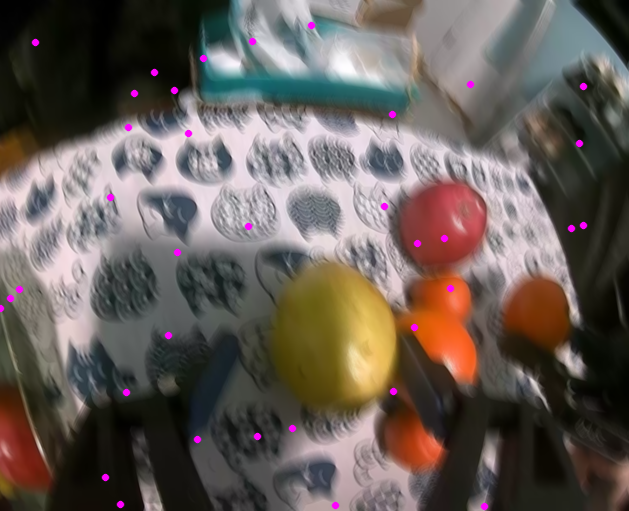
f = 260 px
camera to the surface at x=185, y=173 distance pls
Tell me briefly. The surface at x=185, y=173 is at a depth of 15 cm.
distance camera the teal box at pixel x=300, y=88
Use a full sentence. The teal box at pixel x=300, y=88 is at a depth of 29 cm.
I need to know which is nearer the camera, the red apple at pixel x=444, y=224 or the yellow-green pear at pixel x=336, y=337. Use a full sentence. Looking at the red apple at pixel x=444, y=224 and the yellow-green pear at pixel x=336, y=337, what sits nearer the lens is the yellow-green pear.
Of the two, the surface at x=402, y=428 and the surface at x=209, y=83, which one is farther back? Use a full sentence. In this photo, of the surface at x=402, y=428 and the surface at x=209, y=83, the more distant one is the surface at x=209, y=83.
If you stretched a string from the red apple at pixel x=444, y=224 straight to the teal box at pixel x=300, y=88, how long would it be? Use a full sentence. The segment joining the red apple at pixel x=444, y=224 and the teal box at pixel x=300, y=88 has a length of 26 cm.
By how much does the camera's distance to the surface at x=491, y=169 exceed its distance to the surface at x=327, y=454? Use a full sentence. Along the optical axis, the surface at x=491, y=169 is offset behind the surface at x=327, y=454 by 16 cm.
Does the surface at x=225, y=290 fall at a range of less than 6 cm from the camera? no
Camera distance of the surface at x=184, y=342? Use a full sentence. Looking through the camera, the surface at x=184, y=342 is about 11 cm away.
